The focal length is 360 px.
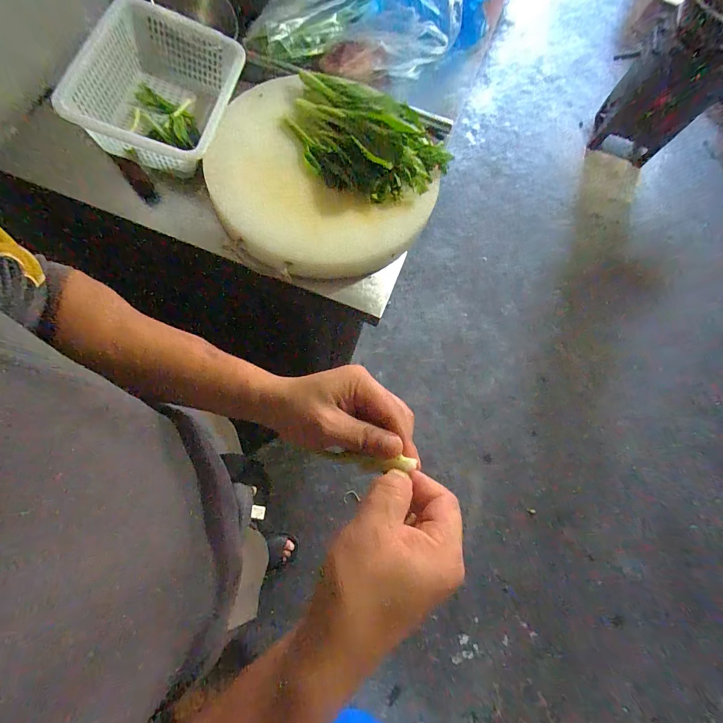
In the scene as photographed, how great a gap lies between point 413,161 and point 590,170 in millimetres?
1848

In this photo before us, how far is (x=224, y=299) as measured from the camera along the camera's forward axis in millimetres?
638

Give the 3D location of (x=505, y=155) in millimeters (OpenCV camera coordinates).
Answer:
(733, -1059, 1898)

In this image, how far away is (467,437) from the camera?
1416 millimetres

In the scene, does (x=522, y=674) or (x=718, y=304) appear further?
(x=718, y=304)

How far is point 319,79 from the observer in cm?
65.6

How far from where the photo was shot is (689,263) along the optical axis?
5.993ft

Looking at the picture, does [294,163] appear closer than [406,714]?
Yes

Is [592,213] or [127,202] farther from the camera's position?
[592,213]

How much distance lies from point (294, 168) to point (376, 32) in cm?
32.2

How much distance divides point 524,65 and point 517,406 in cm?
195.3

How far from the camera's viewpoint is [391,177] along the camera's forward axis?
606mm

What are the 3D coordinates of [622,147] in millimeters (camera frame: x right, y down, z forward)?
(1345, -1104, 1942)

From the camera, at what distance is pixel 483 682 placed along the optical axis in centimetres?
114.1

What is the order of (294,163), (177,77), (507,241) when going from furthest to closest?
1. (507,241)
2. (177,77)
3. (294,163)

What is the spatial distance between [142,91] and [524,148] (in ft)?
6.228

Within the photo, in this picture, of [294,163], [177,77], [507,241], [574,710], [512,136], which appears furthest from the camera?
[512,136]

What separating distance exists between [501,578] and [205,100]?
1.622 metres

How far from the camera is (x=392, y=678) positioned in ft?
3.715

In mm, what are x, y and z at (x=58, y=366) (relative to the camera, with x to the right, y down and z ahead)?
(-190, 4, 214)

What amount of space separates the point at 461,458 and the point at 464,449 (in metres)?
0.038

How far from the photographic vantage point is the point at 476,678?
45.03 inches

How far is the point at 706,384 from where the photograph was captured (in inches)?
64.67
